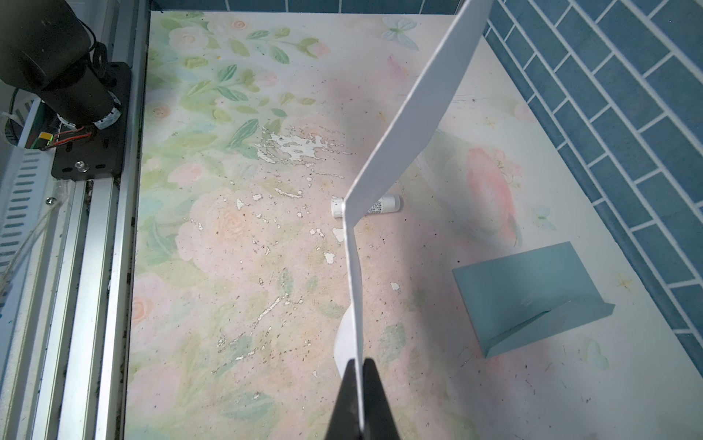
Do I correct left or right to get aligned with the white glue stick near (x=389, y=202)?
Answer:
right
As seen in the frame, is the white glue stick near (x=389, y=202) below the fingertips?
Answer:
no
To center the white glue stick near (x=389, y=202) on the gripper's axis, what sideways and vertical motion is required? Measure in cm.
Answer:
right by 5.0; down by 3.9
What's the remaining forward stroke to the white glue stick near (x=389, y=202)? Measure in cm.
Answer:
27.2
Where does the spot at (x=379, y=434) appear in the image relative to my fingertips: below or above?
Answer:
below
